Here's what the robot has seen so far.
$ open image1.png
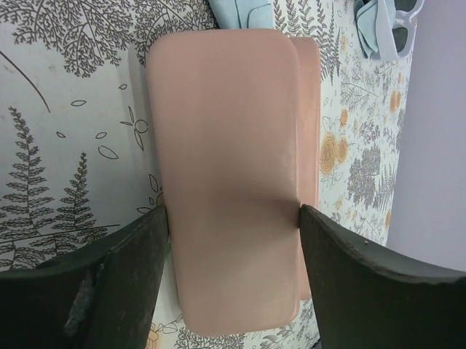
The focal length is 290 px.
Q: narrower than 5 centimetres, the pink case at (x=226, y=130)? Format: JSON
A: {"value": false}
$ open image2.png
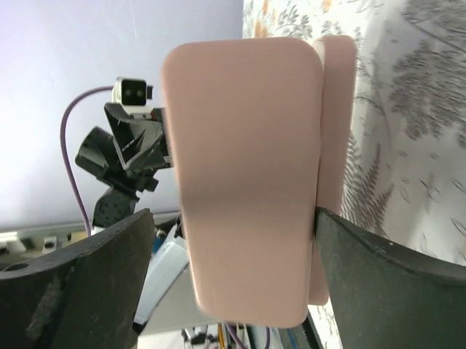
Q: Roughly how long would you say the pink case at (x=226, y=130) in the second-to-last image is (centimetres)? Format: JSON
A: {"value_cm": 15.4}
